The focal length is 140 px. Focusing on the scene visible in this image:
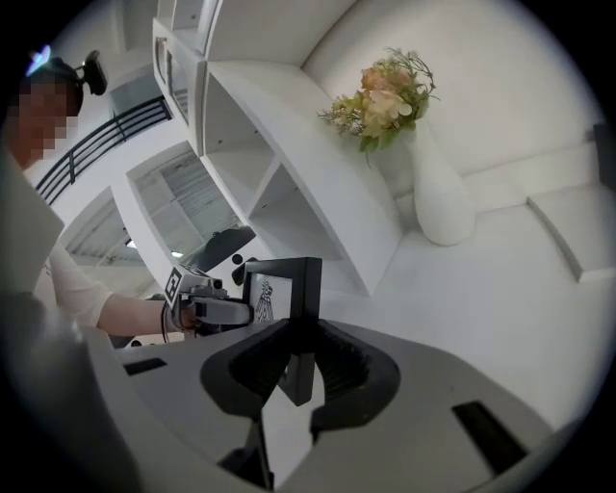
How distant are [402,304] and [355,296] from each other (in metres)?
0.086

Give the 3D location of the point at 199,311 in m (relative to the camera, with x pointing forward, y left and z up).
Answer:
(0.173, 0.153, -0.091)

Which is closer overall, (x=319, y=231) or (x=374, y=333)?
(x=374, y=333)

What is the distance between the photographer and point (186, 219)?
2819mm

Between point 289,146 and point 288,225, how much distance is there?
0.970 feet

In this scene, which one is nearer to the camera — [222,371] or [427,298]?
[222,371]

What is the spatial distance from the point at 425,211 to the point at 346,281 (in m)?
0.200

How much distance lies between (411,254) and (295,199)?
0.376 metres

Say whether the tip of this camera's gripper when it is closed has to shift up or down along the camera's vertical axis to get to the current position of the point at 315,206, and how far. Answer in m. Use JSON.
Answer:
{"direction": "up", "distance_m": 0.109}

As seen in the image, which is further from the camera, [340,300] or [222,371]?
[340,300]

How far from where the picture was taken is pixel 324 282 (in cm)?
34.3

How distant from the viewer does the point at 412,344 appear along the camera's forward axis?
57mm

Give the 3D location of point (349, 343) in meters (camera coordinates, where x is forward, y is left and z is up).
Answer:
(0.067, -0.023, -0.050)

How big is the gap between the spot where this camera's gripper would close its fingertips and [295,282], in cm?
2.8

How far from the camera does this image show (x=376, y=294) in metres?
0.219

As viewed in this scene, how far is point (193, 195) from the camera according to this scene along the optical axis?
95.76 inches

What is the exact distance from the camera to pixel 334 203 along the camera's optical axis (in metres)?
0.199

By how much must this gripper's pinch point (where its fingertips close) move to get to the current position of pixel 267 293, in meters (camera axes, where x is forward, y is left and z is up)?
(0.033, 0.031, 0.008)

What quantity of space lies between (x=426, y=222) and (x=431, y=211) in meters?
0.026

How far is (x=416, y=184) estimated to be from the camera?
0.641 ft

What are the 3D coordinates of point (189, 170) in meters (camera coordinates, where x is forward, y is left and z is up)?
(1.811, 1.880, 1.255)

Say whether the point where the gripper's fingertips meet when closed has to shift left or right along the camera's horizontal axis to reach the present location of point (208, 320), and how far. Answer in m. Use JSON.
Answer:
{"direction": "left", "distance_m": 0.126}

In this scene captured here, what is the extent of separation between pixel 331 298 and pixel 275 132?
0.296 metres

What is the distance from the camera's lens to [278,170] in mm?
203

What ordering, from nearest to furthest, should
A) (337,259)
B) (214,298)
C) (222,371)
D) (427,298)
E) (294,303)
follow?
(222,371) → (294,303) → (427,298) → (214,298) → (337,259)

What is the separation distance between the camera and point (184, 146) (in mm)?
1166

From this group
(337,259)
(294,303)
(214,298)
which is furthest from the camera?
(337,259)
